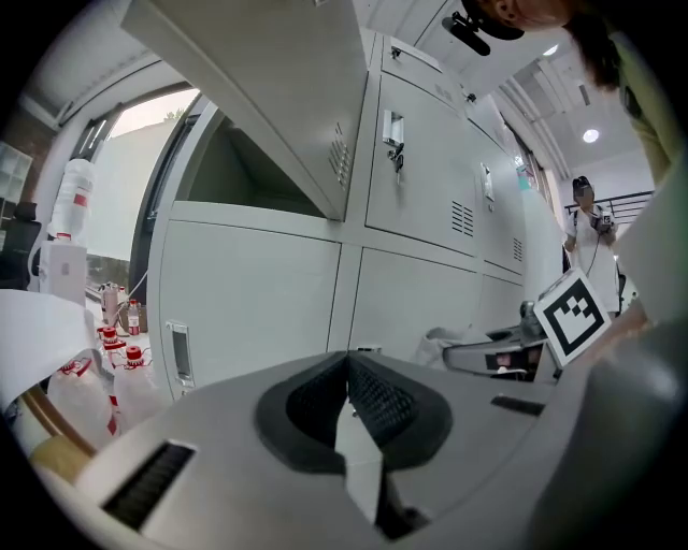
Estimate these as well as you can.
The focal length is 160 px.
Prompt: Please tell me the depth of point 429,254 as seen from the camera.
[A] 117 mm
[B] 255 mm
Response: [B] 255 mm

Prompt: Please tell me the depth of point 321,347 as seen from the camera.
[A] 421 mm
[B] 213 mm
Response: [B] 213 mm

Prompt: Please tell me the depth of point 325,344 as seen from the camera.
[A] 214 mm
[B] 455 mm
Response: [A] 214 mm

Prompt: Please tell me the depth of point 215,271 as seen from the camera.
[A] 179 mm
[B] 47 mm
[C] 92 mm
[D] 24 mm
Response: [A] 179 mm

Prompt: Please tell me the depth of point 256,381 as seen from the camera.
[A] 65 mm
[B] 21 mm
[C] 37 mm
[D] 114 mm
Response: [A] 65 mm

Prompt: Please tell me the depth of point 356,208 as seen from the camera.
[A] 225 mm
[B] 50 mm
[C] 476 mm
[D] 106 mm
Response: [A] 225 mm

